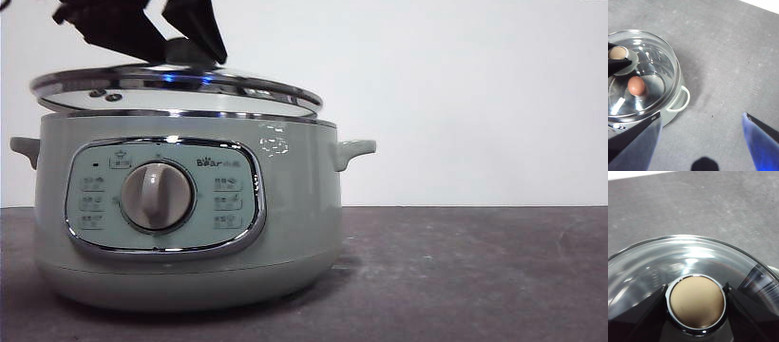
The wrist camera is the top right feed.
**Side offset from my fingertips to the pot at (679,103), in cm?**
5.8 to the left

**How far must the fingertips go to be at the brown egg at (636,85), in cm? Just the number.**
34.3

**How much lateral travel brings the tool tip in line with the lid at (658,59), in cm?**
12.7 to the left

